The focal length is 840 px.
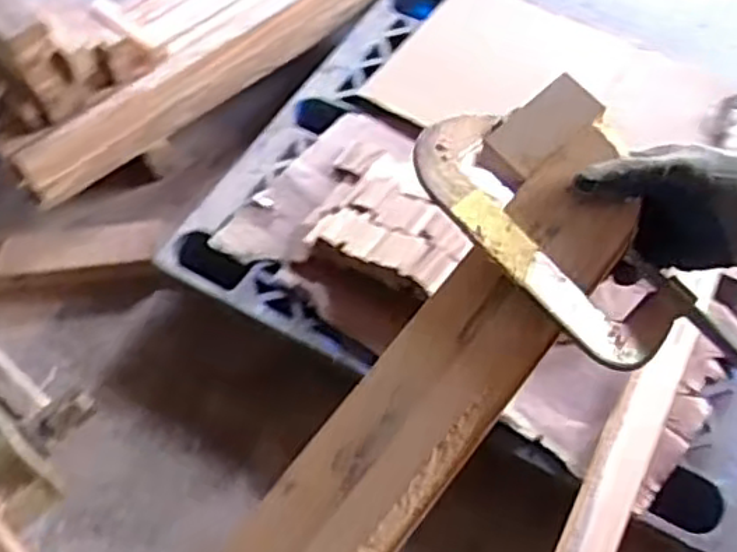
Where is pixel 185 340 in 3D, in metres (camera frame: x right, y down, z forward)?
(-0.353, 0.124, 1.636)

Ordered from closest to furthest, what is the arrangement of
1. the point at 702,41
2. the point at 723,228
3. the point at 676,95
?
the point at 723,228, the point at 676,95, the point at 702,41

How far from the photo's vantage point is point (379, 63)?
75.96 inches

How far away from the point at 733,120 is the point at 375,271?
81.3 centimetres

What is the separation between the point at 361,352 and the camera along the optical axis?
61.25 inches

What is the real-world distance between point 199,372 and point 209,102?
27.16 inches

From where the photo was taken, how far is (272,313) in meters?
1.611

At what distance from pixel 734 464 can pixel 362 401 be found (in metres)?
1.088

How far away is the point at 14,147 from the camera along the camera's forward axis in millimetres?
1777

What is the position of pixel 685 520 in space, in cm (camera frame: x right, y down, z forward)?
(51.8, 39.9, 135.2)

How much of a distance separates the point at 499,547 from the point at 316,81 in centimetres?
109.5

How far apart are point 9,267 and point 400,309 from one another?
0.901 m

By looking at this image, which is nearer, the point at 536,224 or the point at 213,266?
the point at 536,224

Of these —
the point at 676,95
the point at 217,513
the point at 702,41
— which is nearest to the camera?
the point at 217,513

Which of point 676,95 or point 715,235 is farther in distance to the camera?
point 676,95

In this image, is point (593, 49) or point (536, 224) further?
point (593, 49)

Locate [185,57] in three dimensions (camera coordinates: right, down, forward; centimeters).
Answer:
(-42.9, -51.2, 198.7)

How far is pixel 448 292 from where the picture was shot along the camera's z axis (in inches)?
21.52

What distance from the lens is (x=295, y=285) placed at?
5.283 ft

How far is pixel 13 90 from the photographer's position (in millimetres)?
1791

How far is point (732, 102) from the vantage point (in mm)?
1695

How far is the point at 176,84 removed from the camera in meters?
1.920

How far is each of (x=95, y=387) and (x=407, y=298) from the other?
656 mm
